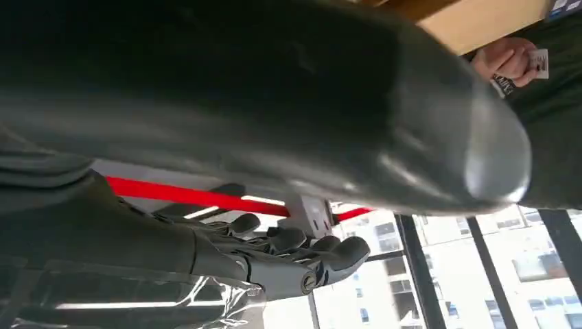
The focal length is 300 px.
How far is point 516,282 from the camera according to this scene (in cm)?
266.3

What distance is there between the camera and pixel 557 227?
241.7cm

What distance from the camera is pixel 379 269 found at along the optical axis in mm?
3223

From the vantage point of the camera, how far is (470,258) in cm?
286.1

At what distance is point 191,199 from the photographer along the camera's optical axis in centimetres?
90.9

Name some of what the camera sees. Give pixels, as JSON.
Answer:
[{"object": "small white card", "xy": [539, 61]}]

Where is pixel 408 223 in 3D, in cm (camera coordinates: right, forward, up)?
(123.4, 312.5, -60.5)

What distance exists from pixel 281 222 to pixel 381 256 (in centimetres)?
229.2

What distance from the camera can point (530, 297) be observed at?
2592mm

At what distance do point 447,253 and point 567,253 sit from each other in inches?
35.40

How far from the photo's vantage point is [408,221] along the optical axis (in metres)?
3.129

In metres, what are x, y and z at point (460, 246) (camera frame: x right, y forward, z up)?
(1.673, 2.928, -0.795)

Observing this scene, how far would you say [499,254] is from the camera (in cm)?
277.4

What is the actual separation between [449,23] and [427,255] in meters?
2.994
